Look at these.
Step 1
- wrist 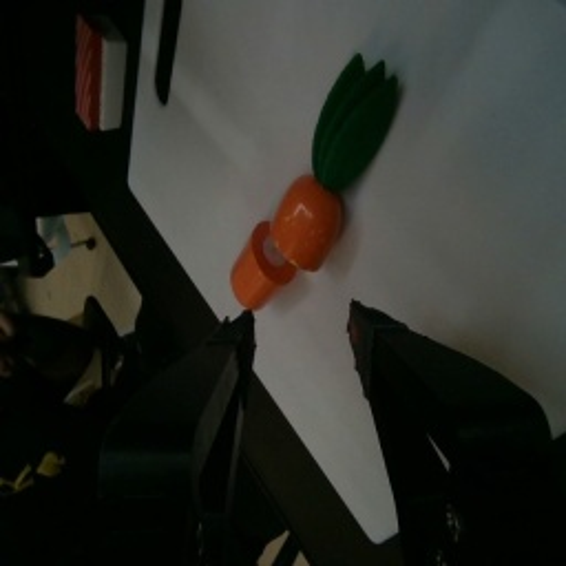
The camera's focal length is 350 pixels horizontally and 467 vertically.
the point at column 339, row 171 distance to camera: 19.5 centimetres
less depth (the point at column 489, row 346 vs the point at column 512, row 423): the point at column 512, row 423
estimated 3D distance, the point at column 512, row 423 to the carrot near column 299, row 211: 15.0 centimetres
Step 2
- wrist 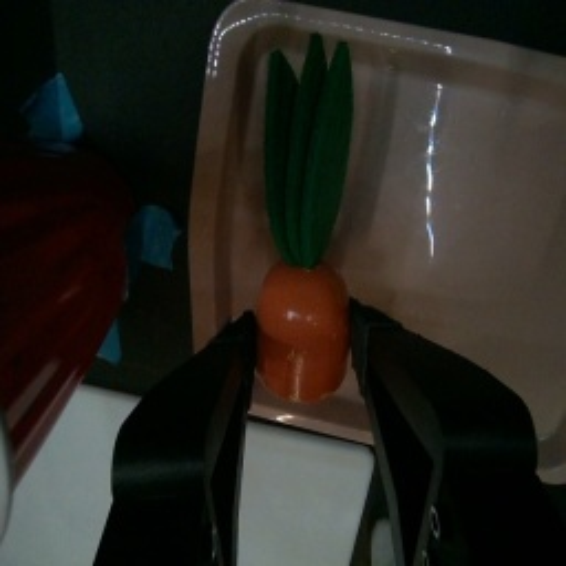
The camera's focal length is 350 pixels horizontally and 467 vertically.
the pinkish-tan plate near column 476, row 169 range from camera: 15.3 centimetres
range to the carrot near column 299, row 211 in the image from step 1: 20.6 centimetres
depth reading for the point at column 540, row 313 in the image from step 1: 16.8 centimetres
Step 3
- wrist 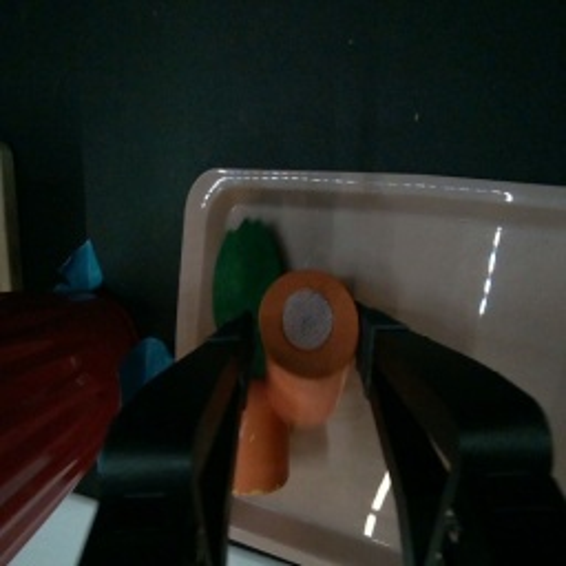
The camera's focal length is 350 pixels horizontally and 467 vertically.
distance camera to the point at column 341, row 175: 15.8 centimetres
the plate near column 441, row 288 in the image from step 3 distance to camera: 15.7 centimetres
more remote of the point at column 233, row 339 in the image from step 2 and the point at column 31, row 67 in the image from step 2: the point at column 31, row 67 in the image from step 2
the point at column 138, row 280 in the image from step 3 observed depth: 20.5 centimetres
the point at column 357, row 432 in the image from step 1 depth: 26.2 centimetres
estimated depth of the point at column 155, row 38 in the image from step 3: 18.3 centimetres
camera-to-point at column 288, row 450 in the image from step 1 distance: 32.8 centimetres
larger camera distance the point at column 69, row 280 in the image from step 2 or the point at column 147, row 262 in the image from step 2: the point at column 147, row 262 in the image from step 2
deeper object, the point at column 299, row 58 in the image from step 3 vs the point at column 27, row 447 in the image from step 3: the point at column 299, row 58 in the image from step 3
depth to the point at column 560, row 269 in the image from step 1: 16.0 centimetres
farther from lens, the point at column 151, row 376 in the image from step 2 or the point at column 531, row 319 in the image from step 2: the point at column 151, row 376 in the image from step 2
